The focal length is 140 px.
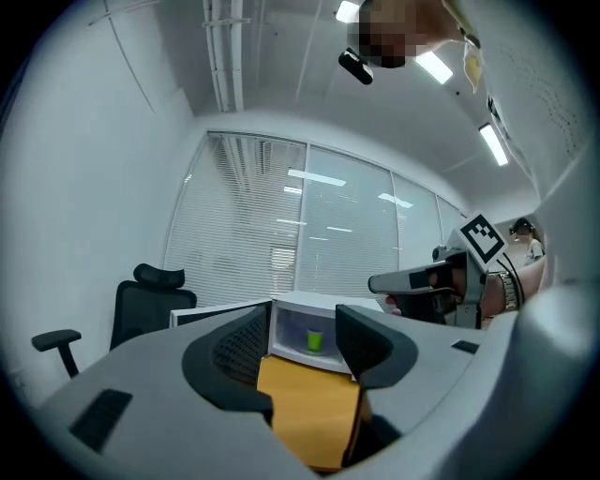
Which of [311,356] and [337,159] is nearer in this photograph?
[311,356]

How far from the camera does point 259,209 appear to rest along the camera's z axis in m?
1.18

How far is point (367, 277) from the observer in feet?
4.21

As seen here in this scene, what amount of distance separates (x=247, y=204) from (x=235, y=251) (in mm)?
413

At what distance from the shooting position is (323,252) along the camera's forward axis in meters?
1.23

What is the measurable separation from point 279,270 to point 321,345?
67.7 centimetres

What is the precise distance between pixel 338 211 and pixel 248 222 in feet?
2.75

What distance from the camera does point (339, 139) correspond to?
153.9 centimetres

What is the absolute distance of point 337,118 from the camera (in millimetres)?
1617

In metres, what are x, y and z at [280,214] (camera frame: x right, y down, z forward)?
(-0.166, -0.211, 1.206)

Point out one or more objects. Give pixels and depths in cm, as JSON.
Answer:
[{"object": "cup", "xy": [316, 342], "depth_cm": 52.1}]

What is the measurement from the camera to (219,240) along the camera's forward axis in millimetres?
1065

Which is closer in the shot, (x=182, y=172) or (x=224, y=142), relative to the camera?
(x=182, y=172)

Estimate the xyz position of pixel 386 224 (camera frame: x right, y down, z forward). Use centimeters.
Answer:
(97.9, -15.8, 144.7)

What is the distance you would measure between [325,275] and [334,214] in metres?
0.57

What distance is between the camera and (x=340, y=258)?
4.105ft

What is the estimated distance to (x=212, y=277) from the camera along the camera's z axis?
1000 mm

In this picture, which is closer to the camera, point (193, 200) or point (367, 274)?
point (193, 200)
